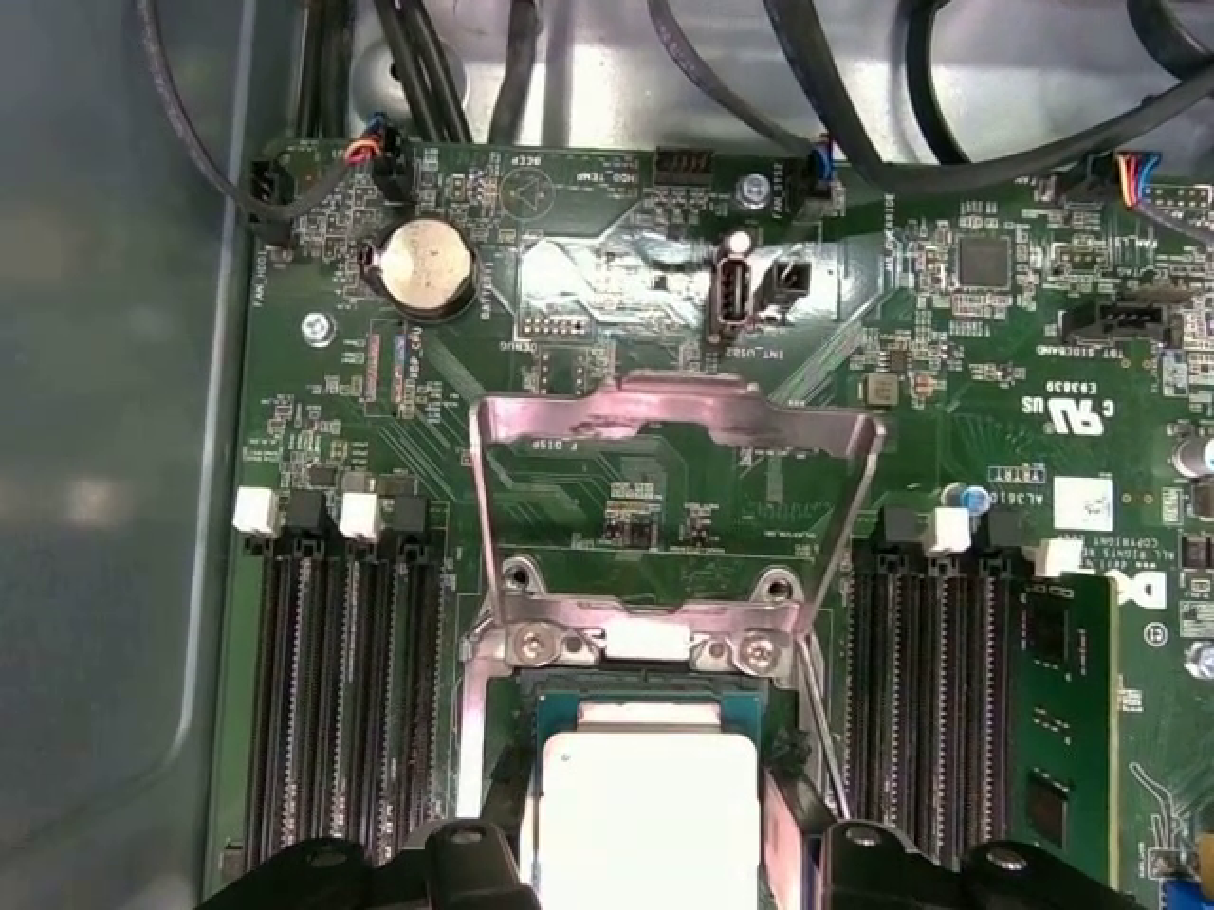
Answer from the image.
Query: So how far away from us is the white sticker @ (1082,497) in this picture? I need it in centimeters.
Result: 16 centimeters
